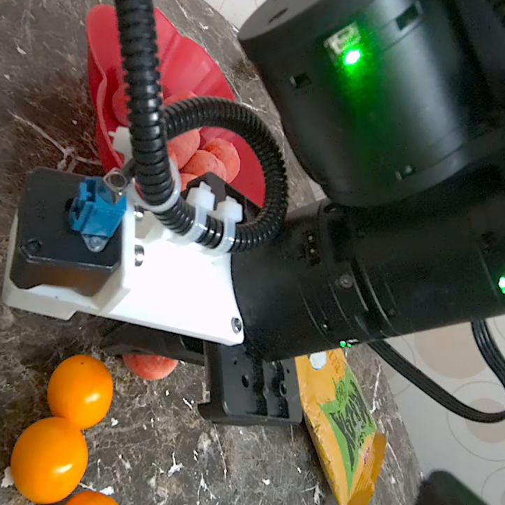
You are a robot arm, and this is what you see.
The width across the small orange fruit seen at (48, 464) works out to 3.2 cm.
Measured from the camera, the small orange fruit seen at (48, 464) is 19.9 cm away.
